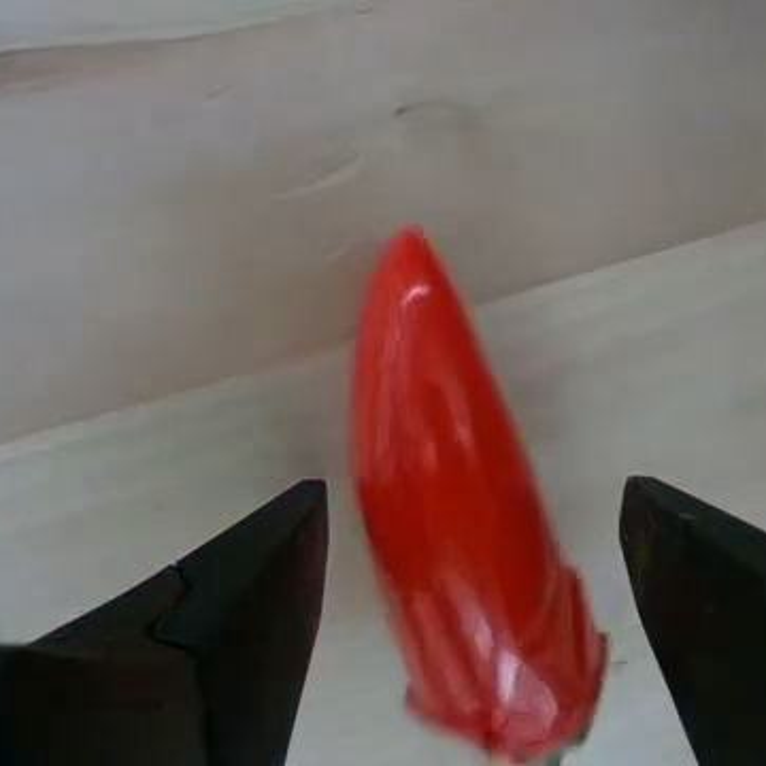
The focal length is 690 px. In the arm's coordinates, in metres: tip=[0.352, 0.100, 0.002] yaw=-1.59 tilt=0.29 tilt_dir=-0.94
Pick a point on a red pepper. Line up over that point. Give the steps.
Red pepper: at (486, 605)
Spot straight below the gripper: (459, 510)
Offset right in the image ≈ -0.003 m
Offset up in the image ≈ -0.006 m
Image right, in the arm's axes = (cos(yaw), sin(yaw)) = (cos(-1.59), sin(-1.59)) = (-0.019, -1.000)
Image up, in the arm's axes = (-sin(yaw), cos(yaw)) = (1.000, -0.019)
Move = offset right × image right + offset up × image up = -0.003 × (-0.019, -1.000) + (-0.006) × (1.000, -0.019) = (-0.006, 0.003) m
Goal = tip + move = (0.352, 0.100) + (-0.006, 0.003) = (0.346, 0.103) m
Distance to move = √((-0.006)² + 0.003²) = 0.007 m
Lined up already (within 0.02 m)? 0.007 < 0.02, so yes
